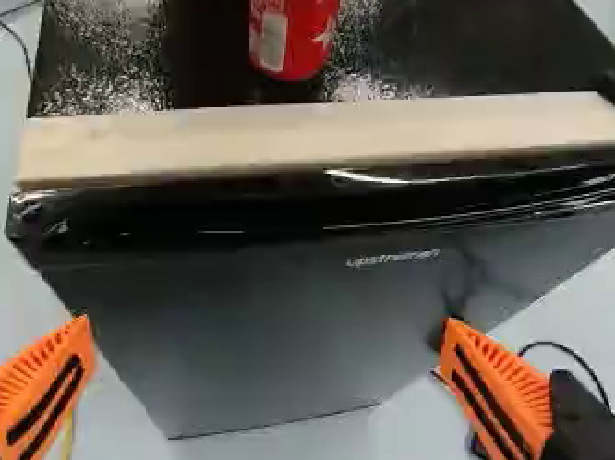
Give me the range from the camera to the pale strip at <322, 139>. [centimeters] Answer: 28.8cm.
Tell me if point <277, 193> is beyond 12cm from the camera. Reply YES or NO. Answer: YES.
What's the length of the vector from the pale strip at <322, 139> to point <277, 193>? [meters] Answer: 0.049m.
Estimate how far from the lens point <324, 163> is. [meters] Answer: 0.281m.
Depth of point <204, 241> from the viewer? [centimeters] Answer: 25.9cm.
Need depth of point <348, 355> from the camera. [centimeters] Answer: 53.8cm.
